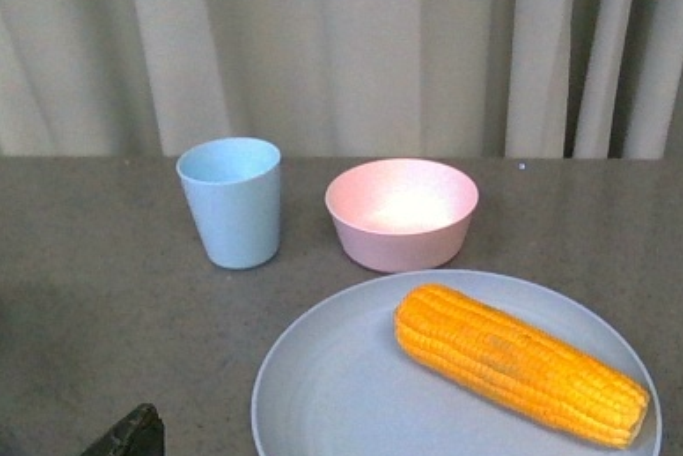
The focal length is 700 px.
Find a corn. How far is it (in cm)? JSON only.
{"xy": [481, 347], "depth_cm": 40.0}
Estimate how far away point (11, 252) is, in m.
0.581
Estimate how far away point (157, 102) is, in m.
0.700
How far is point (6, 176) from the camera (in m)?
0.706
